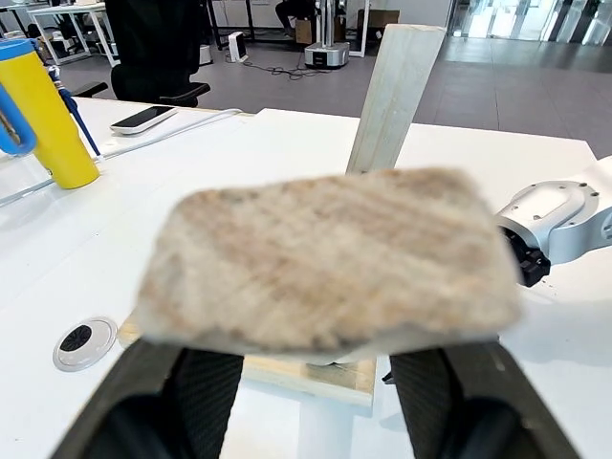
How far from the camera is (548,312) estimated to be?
0.291m

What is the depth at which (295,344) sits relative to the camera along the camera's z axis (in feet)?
0.176

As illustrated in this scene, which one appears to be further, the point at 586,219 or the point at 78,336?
the point at 78,336

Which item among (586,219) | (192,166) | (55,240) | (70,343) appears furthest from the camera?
(192,166)

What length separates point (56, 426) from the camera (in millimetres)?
231

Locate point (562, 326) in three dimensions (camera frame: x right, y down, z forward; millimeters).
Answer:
(243, 74, 279)

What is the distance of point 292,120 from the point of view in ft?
2.127

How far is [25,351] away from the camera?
0.916 ft

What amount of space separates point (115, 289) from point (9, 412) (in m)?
0.135

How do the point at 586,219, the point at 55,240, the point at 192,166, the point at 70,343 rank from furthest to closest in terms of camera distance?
the point at 192,166 > the point at 55,240 > the point at 70,343 > the point at 586,219

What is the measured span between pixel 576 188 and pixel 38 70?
65.0cm

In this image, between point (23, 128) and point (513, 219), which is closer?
point (513, 219)

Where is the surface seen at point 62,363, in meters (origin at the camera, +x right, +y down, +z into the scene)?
(-0.231, 0.106, 0.267)

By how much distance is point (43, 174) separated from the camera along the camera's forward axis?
0.523 meters

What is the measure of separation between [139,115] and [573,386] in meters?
0.873

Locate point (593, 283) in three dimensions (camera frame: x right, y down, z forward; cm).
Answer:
(30.6, 3.7, 31.2)

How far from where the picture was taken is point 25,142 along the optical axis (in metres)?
0.407

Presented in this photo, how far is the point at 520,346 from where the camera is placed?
10.50 inches

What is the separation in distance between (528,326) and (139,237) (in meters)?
0.465

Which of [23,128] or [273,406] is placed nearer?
[273,406]

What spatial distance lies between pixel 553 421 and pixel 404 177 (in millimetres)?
49

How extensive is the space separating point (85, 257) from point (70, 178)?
20.9 centimetres

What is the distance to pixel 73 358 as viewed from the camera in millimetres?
270
